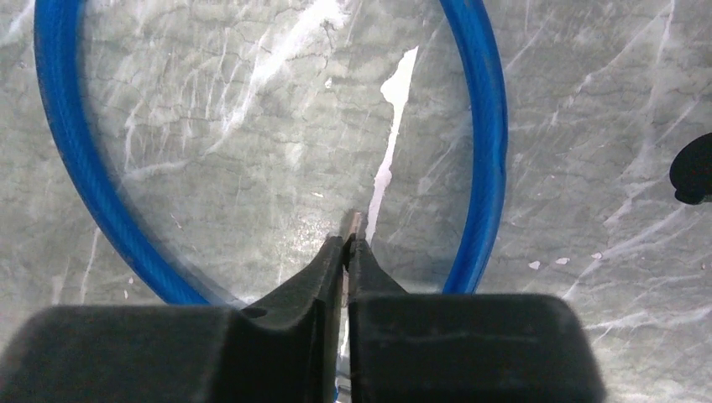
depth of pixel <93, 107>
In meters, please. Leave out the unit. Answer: 0.151
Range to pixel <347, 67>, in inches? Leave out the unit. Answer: 5.3
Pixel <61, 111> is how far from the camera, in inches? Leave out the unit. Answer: 5.7
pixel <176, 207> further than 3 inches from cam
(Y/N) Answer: Y
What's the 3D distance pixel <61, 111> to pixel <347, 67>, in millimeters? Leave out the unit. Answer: 117
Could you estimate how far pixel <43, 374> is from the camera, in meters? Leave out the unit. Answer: 0.030
